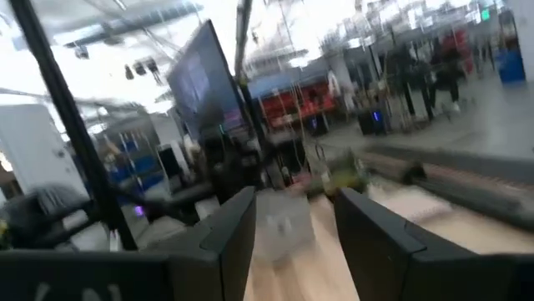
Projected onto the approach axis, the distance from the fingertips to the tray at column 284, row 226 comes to 34.5 cm.
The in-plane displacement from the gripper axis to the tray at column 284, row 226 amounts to 1.5 cm to the right and 26.5 cm down.
